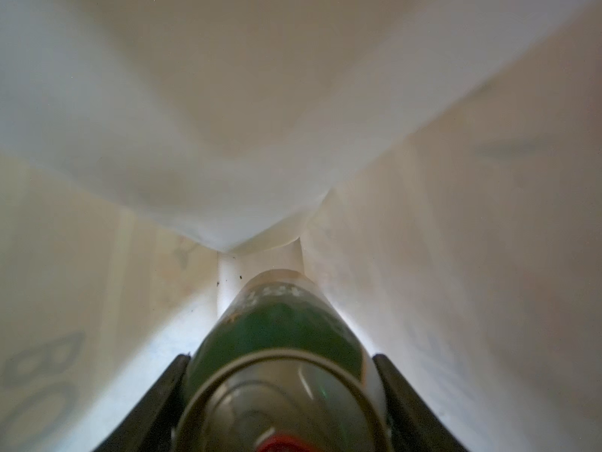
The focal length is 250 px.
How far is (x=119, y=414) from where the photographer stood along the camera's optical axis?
0.122m

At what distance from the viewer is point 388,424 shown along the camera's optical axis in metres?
0.076

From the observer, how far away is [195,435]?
0.203 ft

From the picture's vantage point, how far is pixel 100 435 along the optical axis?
0.113 m

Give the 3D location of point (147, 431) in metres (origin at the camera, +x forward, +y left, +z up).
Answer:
(0.059, 0.038, -0.048)

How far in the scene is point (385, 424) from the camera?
7.2 centimetres

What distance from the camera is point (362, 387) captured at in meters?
0.073

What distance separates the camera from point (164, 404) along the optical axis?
2.65 inches

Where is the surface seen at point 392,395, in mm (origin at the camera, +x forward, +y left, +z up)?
(76, -26, -46)

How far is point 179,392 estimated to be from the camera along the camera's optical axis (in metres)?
0.074

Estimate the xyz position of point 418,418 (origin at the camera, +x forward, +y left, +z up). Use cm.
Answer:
(6.6, -2.9, -4.6)

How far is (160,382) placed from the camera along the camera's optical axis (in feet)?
0.241
